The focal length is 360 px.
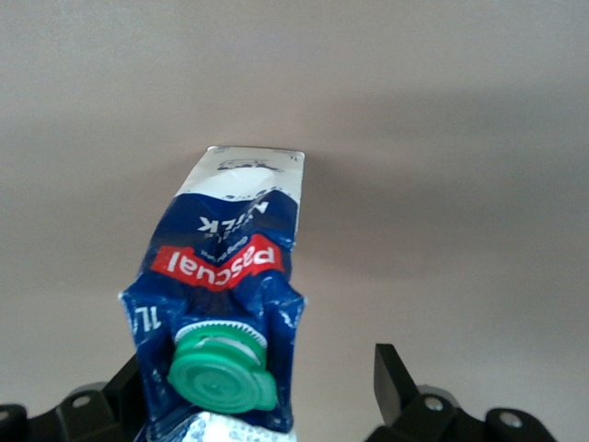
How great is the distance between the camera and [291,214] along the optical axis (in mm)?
162

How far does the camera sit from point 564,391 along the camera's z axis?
38.6cm

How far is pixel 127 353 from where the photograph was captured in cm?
37.1

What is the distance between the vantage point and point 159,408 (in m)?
0.119

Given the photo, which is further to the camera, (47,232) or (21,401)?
(21,401)

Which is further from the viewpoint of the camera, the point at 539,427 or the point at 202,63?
the point at 202,63

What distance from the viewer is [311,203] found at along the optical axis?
0.961 feet

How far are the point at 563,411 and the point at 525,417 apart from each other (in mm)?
420

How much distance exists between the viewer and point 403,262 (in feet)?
1.039

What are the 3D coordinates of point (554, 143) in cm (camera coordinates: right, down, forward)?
(19.6, -6.0, 26.9)

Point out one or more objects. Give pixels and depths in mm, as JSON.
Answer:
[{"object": "green cap", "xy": [222, 378], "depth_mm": 109}]

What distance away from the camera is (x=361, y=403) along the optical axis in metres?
0.399

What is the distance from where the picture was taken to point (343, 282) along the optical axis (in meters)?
0.327

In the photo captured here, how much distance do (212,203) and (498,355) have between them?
0.349 m

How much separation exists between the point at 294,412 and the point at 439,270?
9.32 inches

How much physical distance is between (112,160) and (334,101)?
0.178 m

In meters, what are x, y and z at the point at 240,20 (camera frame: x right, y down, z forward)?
(-0.038, -0.135, 0.236)

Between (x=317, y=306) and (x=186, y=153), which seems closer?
(x=186, y=153)
